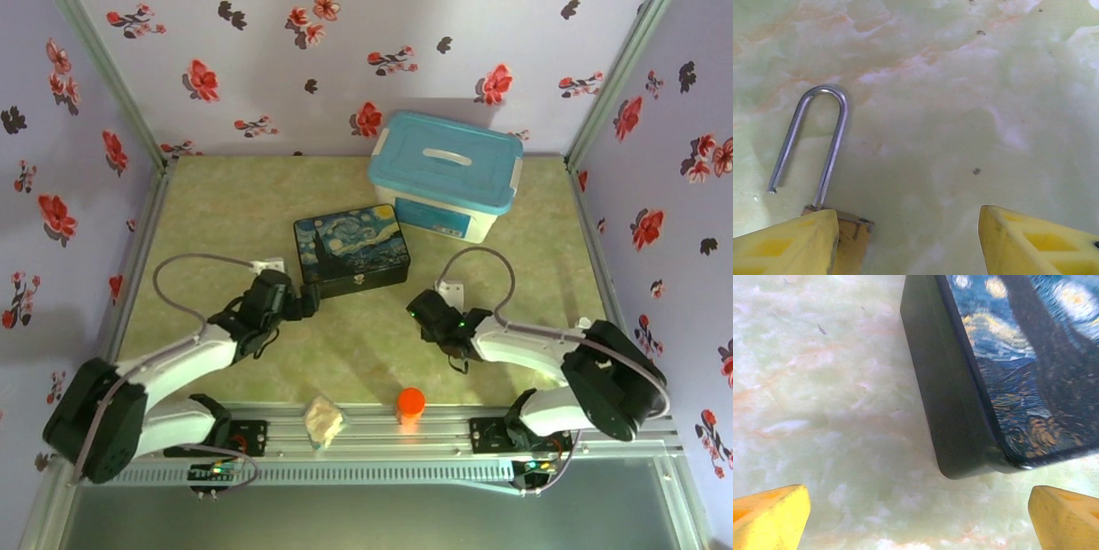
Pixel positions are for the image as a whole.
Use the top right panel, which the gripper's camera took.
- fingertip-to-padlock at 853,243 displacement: 1 inch left, then 1 inch down, then 0 inches forward
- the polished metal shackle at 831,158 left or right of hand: left
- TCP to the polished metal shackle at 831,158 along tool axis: 1 inch
